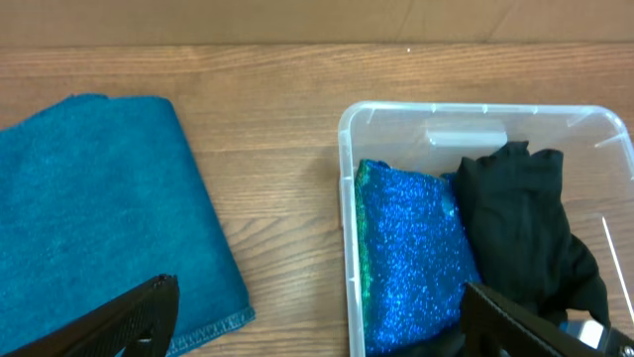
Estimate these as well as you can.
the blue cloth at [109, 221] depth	31.8 centimetres
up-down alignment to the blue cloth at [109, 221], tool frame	10.5 centimetres down
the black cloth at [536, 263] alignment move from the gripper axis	21.5 centimetres right, then 14.0 centimetres down
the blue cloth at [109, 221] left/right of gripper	Left
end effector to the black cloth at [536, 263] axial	17.5 centimetres
